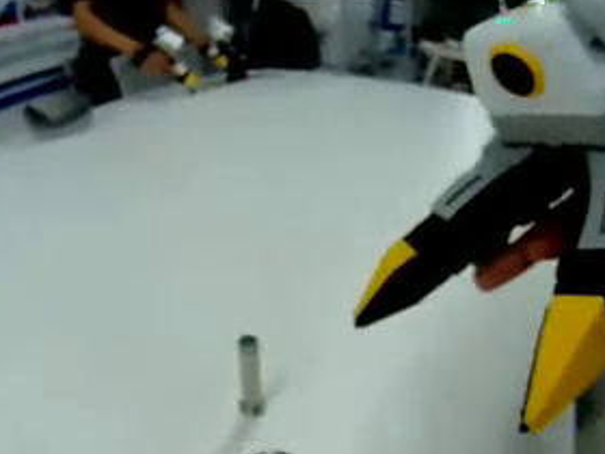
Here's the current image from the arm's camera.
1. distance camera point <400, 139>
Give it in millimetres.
893 millimetres
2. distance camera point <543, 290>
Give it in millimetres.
424 millimetres
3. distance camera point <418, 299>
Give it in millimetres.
231 millimetres
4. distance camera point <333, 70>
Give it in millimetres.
2397 millimetres
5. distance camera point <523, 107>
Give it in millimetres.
190 millimetres
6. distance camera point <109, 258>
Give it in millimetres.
447 millimetres
